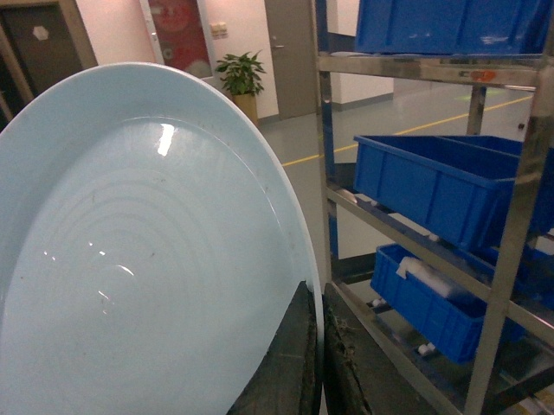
### What's the distance to the point at (x=190, y=334) from the camera position, in inches? Roughly is fine. Answer in a sentence.
The camera is separated from the point at (x=190, y=334) by 5 inches.

### I'd like the distance from the camera to the point at (x=45, y=183). I need it in inches. Roughly is fine. Answer in a sentence.
The point at (x=45, y=183) has a depth from the camera of 6 inches.

### The point at (x=318, y=53) and the point at (x=531, y=149): which of them is farther from the lens? Answer in a sentence.
Checking the point at (x=318, y=53) against the point at (x=531, y=149), the farther from the camera turns out to be the point at (x=318, y=53).

### Which one is less deep in the scene, the point at (x=347, y=200) or the point at (x=335, y=328)? Answer in a sentence.
In this photo, of the point at (x=347, y=200) and the point at (x=335, y=328), the one closer to the camera is the point at (x=335, y=328).

